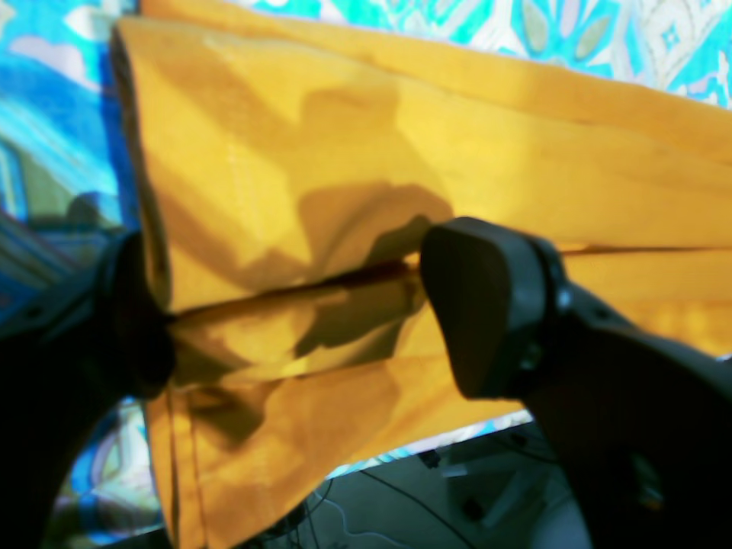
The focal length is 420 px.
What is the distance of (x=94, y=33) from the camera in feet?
0.296

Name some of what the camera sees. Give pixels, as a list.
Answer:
- shirt (366, 174)

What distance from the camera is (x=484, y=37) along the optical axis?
0.152 meters

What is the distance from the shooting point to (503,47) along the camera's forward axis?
156 mm

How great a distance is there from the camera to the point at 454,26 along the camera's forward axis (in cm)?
14.6
